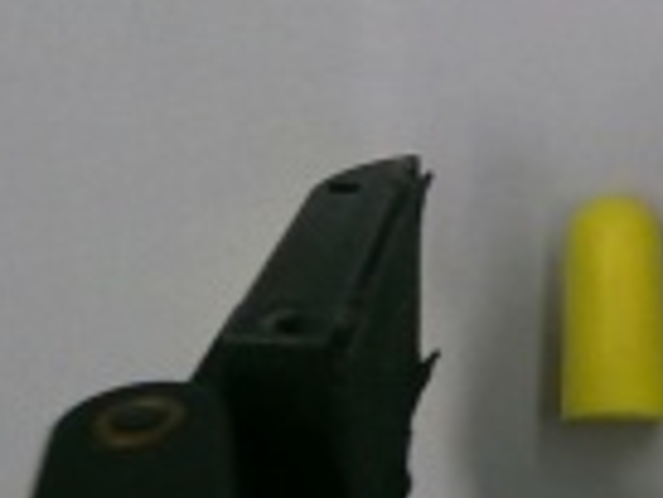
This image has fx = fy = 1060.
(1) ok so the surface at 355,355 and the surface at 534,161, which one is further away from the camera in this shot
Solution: surface at 534,161
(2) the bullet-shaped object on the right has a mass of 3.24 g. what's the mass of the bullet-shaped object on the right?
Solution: 3.24 g
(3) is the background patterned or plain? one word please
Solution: plain
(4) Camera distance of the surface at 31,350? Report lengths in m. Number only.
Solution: 0.136
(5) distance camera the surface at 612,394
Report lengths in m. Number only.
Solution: 0.109
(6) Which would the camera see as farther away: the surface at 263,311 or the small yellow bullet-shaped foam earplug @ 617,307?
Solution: small yellow bullet-shaped foam earplug @ 617,307
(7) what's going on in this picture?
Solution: a dark gripper part sticks up from the bottom of a blurry view of a plain grey surface, with a yellow bullet-shaped piece that looks like a foam earplug at the right edge.
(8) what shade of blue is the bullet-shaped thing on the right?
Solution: it isn't blue, it's yellow.
